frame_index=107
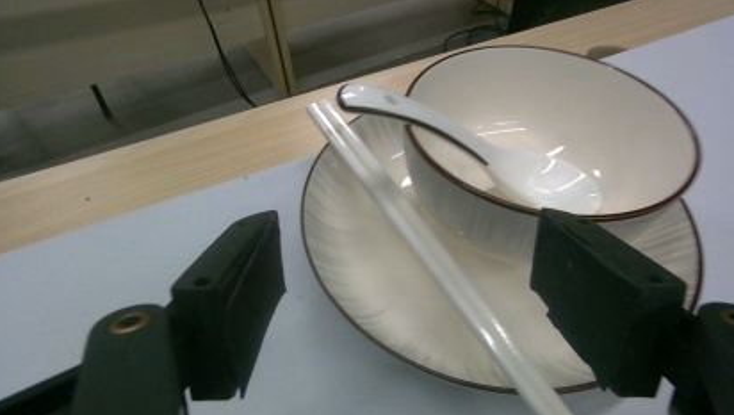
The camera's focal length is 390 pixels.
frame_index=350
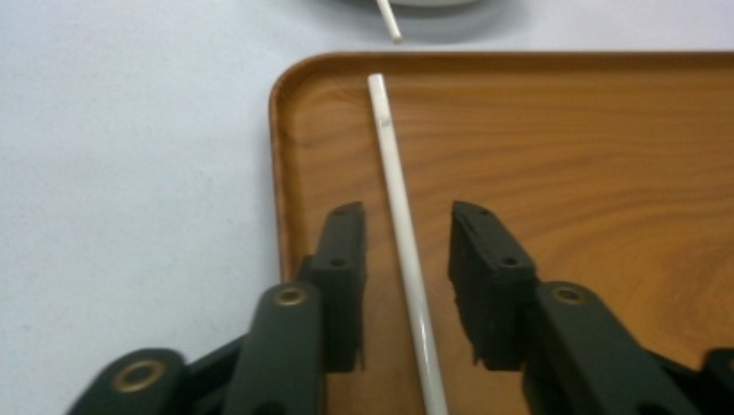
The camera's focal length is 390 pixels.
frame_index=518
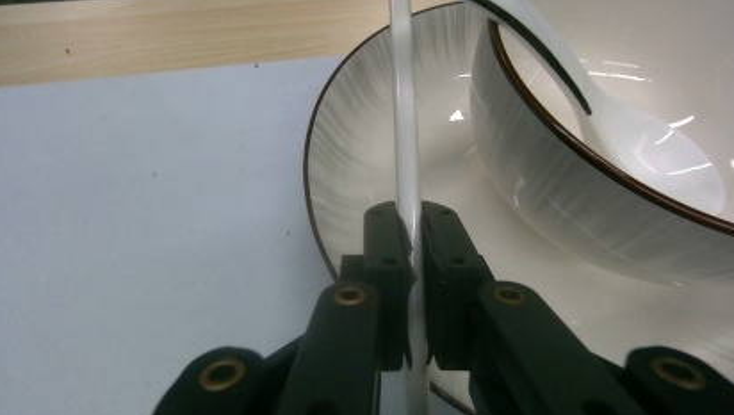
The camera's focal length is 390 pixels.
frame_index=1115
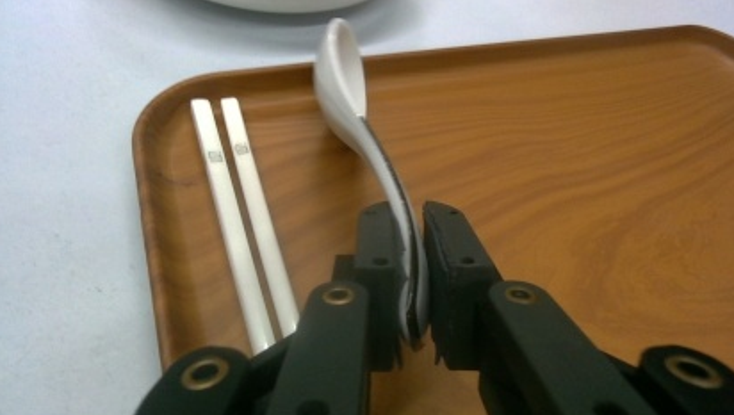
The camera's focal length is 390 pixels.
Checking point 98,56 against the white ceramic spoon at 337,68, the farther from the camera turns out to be point 98,56.
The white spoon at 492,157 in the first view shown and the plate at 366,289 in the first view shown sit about 8.4 cm from each other.
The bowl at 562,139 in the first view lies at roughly 20.0 cm from the camera.
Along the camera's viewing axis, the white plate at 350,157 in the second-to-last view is 14.9 cm out.
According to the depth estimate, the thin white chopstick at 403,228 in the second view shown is 13.7 cm from the camera.
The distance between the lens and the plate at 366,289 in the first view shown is 18.1 cm.
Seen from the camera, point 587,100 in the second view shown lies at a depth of 19.4 cm.
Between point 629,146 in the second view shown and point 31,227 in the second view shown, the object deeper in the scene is point 629,146 in the second view shown.
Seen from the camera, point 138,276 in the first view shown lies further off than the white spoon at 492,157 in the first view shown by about 2.7 cm.
